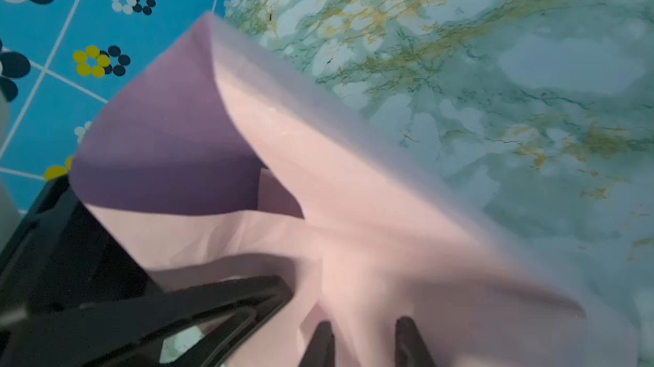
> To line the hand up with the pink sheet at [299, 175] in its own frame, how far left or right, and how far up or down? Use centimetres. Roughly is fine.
2 centimetres to the left; 4 centimetres up
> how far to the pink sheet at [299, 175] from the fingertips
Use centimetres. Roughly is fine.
4 centimetres
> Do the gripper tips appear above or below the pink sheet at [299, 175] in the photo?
below
